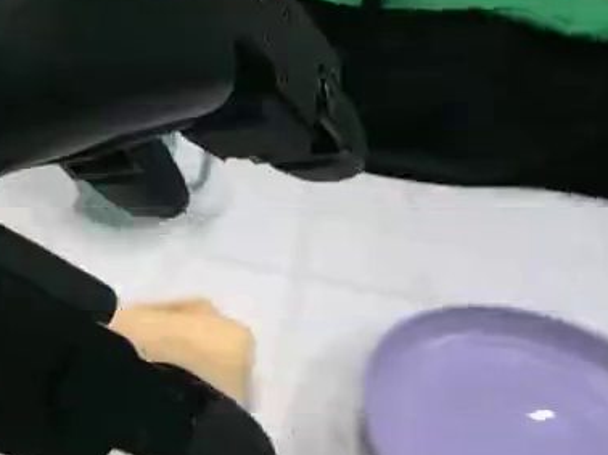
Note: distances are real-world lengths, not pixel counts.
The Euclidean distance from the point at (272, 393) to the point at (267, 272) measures 4.5 in.
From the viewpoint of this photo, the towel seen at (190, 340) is 12.4 in away.
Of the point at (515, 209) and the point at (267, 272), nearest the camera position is the point at (267, 272).
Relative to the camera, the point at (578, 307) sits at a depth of 18.7 in.
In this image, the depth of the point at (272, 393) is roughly 13.8 in.
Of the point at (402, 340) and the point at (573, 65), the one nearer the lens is the point at (402, 340).
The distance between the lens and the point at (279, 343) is 15.2 in.
